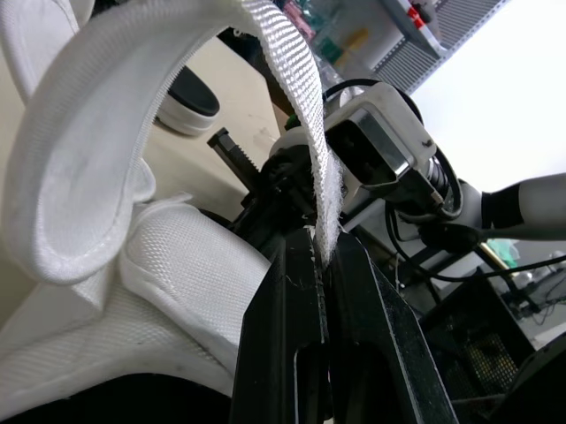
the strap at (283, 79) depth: 2.6in
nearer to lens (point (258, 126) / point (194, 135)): Point (194, 135)
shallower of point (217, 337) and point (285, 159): Point (217, 337)
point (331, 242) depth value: 3.1in
